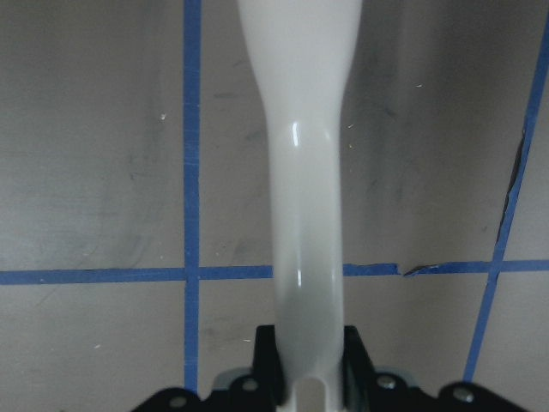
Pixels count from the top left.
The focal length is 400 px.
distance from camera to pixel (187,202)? In this image, the depth of pixel (187,202) is roughly 25.9 cm.
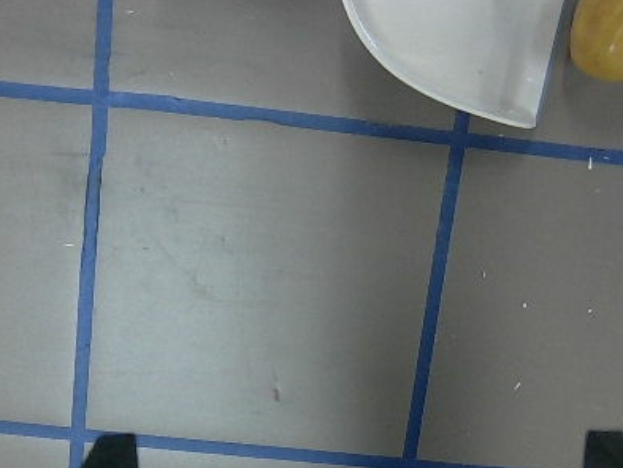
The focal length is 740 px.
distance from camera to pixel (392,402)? In this image, the depth of pixel (392,402) is roughly 52.8 cm.
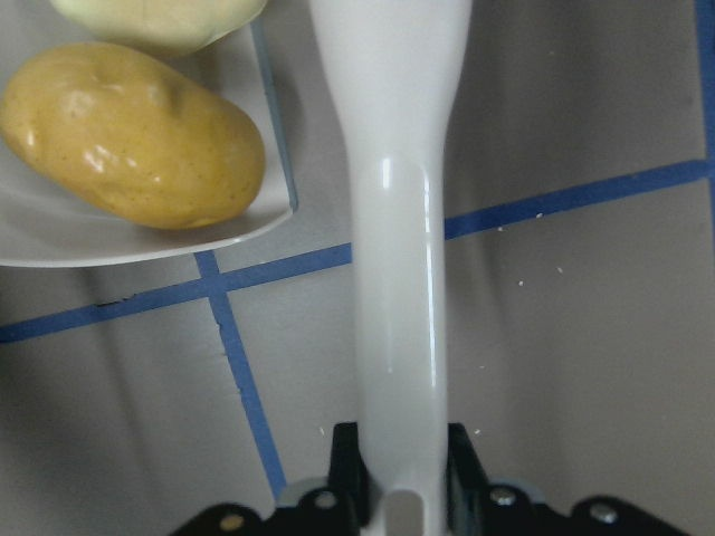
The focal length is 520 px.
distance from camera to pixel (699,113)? In this image, the depth of pixel (699,113) is roughly 22.3 cm.
